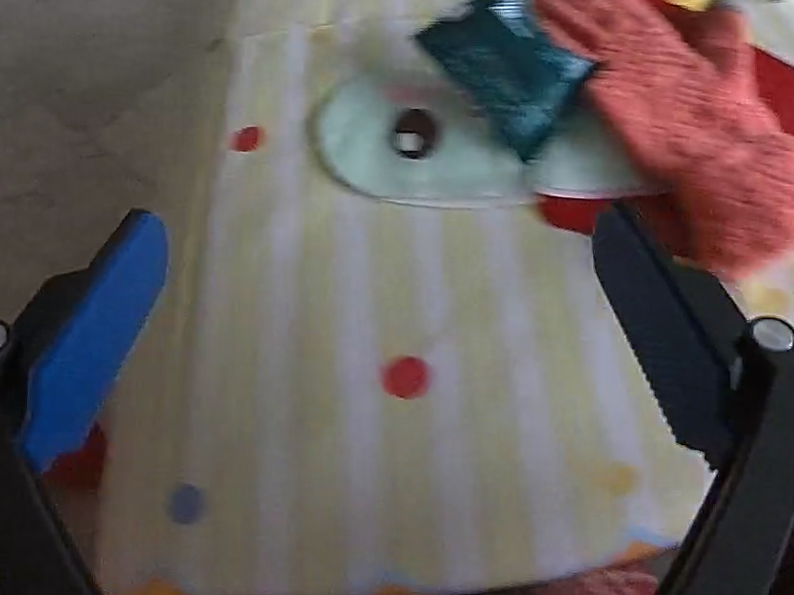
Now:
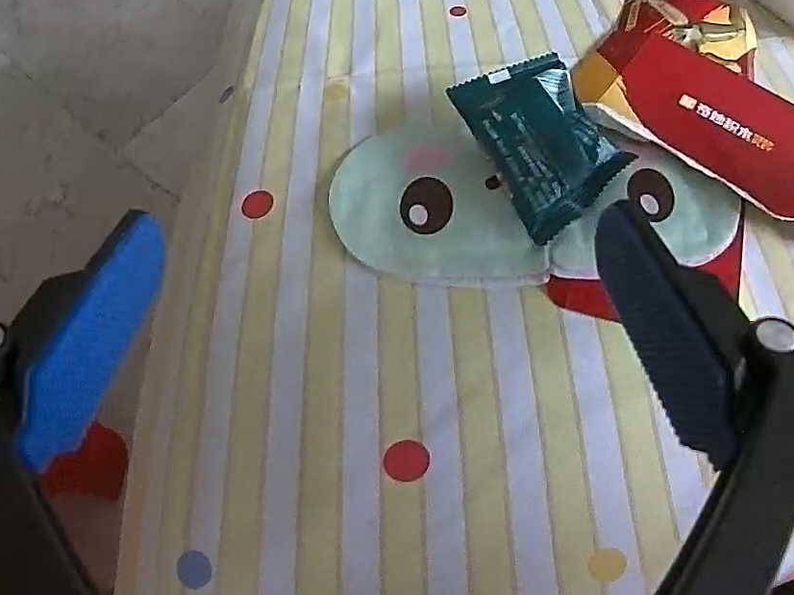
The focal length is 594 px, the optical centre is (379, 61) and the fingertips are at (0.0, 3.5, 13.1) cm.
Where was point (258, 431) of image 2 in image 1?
[251, 353]
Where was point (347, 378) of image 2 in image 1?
[342, 297]
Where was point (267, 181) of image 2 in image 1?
[257, 117]
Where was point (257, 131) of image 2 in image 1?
[244, 75]
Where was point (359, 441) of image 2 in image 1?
[356, 359]
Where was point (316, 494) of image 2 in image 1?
[313, 413]
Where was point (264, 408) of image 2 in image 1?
[258, 330]
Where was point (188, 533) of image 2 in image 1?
[181, 468]
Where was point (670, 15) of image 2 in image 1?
out of view
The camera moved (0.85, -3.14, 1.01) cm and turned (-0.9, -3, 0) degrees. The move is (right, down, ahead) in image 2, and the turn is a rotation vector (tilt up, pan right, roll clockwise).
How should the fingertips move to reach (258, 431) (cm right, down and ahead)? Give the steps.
In image 1: (251, 353)
Lens distortion: too large to triangulate
Depth by eye ≈ 17.2 cm
Right of the camera ≈ -4.2 cm
Down from the camera ≈ 12.7 cm
Offset = (right, down, depth) − fingertips = (-4.2, 12.7, 17.2) − (0.0, 3.5, 13.1) = (-4.2, 9.2, 4.1) cm
If I closed now, would that point be between the fingertips? no
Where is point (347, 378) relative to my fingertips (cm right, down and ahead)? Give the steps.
In image 1: (342, 297)
Lens distortion: too large to triangulate
Depth by eye ≈ 18.6 cm
Right of the camera ≈ -1.1 cm
Down from the camera ≈ 11.1 cm
Offset = (right, down, depth) − fingertips = (-1.1, 11.1, 18.6) − (0.0, 3.5, 13.1) = (-1.1, 7.6, 5.5) cm
If I closed now, would that point be between the fingertips? no
